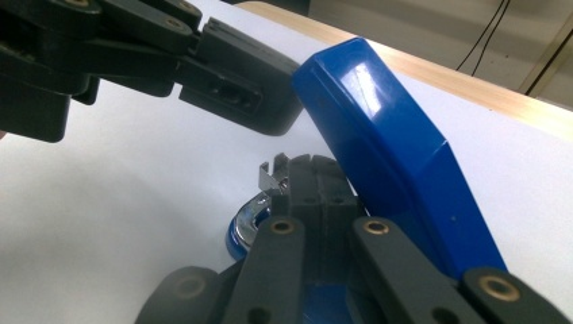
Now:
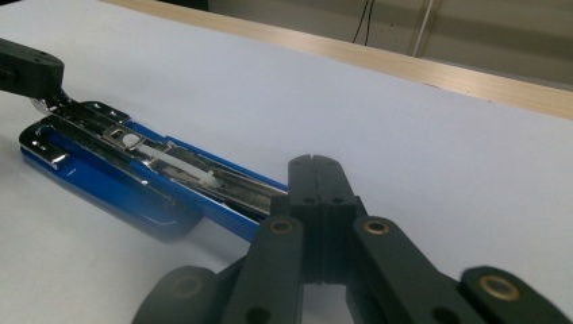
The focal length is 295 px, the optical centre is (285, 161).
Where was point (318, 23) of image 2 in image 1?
[418, 43]
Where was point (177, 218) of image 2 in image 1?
out of view
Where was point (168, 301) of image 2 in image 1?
on the gripper
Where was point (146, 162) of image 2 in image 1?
out of view
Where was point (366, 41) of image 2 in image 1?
[474, 71]
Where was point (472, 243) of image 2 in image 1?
out of view
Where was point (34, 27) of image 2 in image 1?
hidden
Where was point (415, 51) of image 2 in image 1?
[527, 89]
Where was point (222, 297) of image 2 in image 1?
on the gripper
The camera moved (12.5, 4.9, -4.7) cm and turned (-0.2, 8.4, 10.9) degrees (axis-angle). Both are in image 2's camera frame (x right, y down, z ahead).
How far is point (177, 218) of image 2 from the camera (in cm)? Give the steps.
In image 1: out of view, so can't triangulate
Depth ≈ 14.2 cm
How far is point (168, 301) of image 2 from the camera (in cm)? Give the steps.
In image 1: it moves with the camera, so can't triangulate
Depth ≈ 4.8 cm
